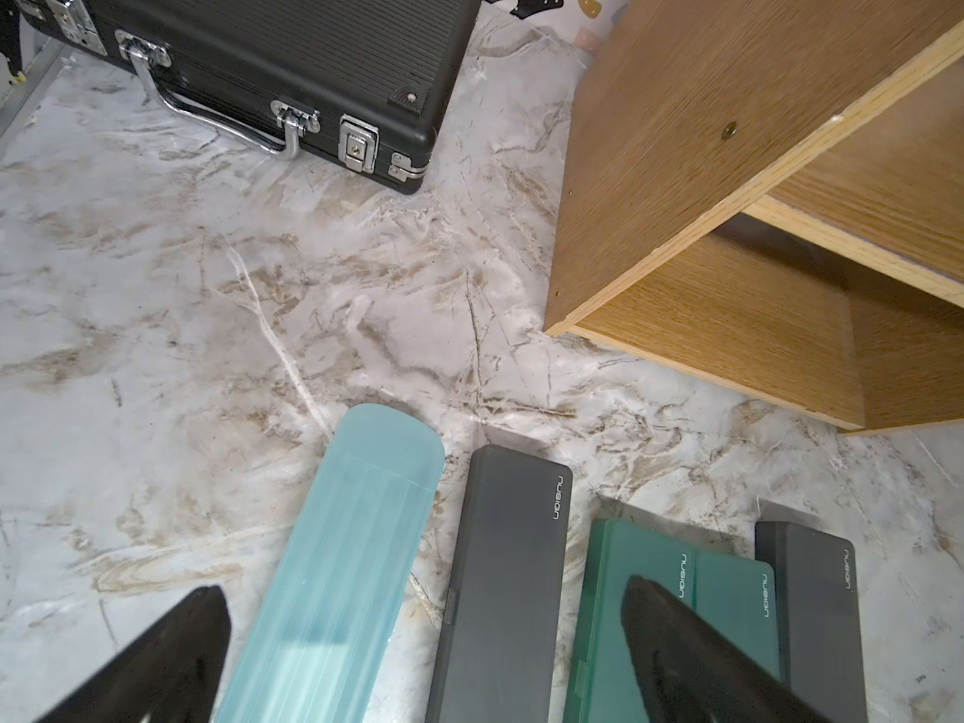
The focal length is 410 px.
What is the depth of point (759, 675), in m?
0.065
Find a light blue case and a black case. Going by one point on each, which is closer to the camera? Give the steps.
Light blue case: pixel (312, 655), depth: about 24.0 cm
Black case: pixel (361, 55), depth: about 28.3 cm
Compare the depths: 24.0 < 28.3
Answer: light blue case
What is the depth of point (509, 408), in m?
0.314
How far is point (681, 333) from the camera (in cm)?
34.3
